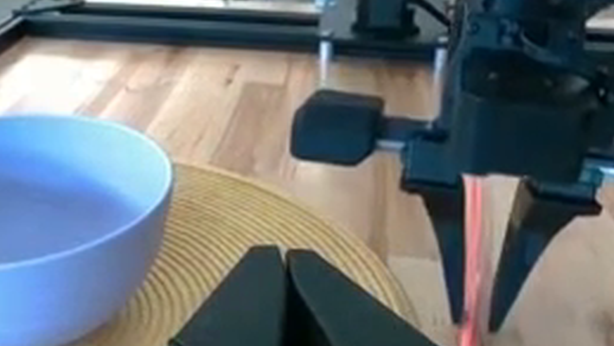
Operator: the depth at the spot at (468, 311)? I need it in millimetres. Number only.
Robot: 377
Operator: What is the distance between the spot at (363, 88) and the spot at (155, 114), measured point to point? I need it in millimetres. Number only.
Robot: 185
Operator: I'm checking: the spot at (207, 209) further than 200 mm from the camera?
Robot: yes
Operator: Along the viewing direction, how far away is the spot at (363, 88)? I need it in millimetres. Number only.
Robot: 673
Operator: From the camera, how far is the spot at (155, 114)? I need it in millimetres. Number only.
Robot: 605
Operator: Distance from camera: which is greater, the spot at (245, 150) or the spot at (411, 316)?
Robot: spot at (245, 150)
